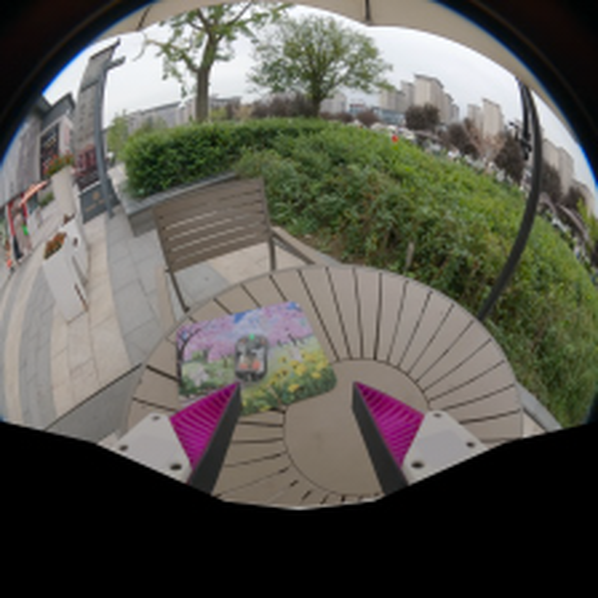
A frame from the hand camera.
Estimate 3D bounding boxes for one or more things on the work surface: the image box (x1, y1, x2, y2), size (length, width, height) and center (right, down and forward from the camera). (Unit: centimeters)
1. floral mouse pad: [176, 302, 336, 414]; [26.9, 21.3, 2.9]; [-9.6, 9.7, 40.0] cm

